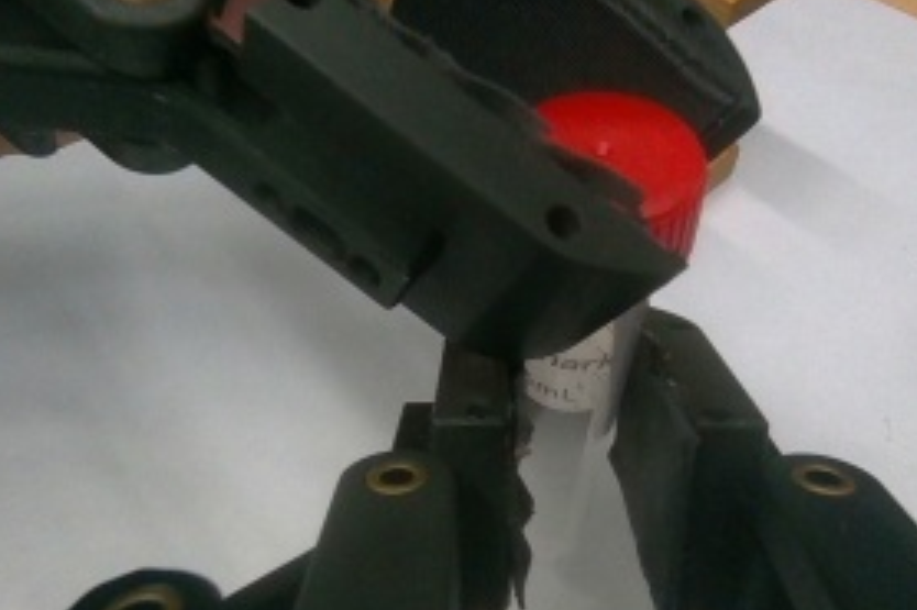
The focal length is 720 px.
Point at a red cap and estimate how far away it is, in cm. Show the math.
Location: (611, 126)
Edges: (578, 94), (698, 207)
Size in the image = sqrt((698 - 578)^2 + (207 - 94)^2) = 165 px
Physical size ≈ 1.8 cm
Distance = focal length * physical size / size in the image = 720 * 1.8 / 165 = 7.9 cm
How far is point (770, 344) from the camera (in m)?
0.237
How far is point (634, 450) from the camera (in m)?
0.091
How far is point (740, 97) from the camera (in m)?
0.074
